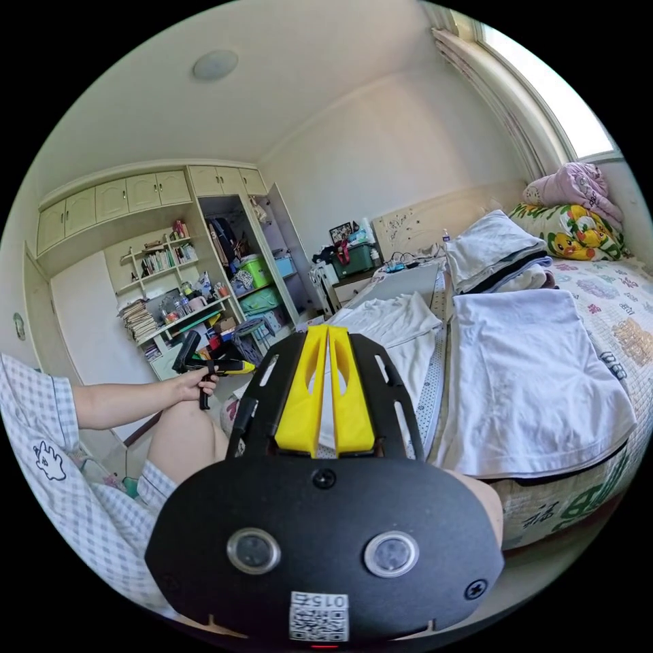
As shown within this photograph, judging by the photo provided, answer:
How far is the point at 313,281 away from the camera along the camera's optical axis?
8.664ft

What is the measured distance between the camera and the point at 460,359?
33.6 cm

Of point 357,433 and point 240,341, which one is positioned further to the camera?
point 240,341

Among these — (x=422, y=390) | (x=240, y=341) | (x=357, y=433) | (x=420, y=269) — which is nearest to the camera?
(x=357, y=433)

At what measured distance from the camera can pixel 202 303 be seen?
214.2cm

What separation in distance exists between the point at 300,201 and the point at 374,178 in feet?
4.031

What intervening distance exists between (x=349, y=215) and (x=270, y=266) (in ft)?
4.544

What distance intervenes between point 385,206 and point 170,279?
3149 mm

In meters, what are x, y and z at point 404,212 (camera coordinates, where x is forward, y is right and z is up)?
(2.069, 0.957, 1.569)

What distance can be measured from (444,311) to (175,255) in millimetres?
3230

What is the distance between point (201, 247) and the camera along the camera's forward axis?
226.1cm

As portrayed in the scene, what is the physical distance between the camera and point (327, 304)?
2740 mm

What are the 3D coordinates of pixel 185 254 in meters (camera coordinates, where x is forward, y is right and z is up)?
(2.267, -2.144, 1.207)

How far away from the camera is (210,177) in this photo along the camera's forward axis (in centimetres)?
200.3

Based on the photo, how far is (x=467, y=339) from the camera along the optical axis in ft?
1.158

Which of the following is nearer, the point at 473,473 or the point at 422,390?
the point at 473,473

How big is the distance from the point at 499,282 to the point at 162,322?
2.945 meters

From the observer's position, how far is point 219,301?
2224mm

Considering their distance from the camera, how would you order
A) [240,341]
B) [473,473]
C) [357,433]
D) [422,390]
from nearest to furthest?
1. [357,433]
2. [473,473]
3. [422,390]
4. [240,341]

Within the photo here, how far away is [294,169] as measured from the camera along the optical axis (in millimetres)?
2435

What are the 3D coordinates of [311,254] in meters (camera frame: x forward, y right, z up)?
(3.052, -0.302, 1.351)

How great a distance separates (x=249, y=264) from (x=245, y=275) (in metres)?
0.199

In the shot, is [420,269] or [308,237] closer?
[420,269]
